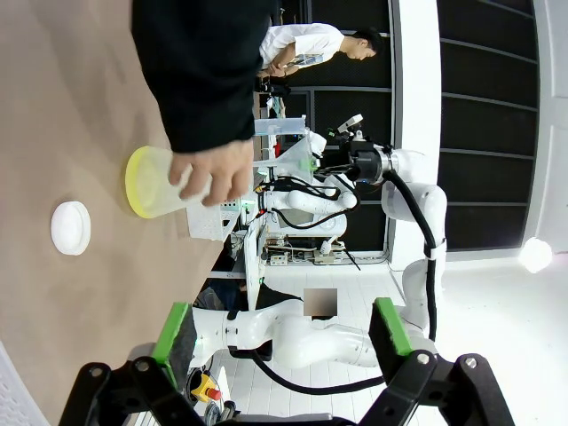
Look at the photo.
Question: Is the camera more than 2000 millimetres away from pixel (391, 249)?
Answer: Yep

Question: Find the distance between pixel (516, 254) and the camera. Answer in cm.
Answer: Roughly 485.4 centimetres

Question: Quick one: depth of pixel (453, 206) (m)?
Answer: Roughly 4.644 metres

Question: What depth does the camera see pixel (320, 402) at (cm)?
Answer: Roughly 268.3 centimetres

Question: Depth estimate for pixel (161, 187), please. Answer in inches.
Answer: Roughly 16.3 inches

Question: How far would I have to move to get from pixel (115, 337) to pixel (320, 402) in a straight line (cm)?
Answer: Roughly 288.1 centimetres

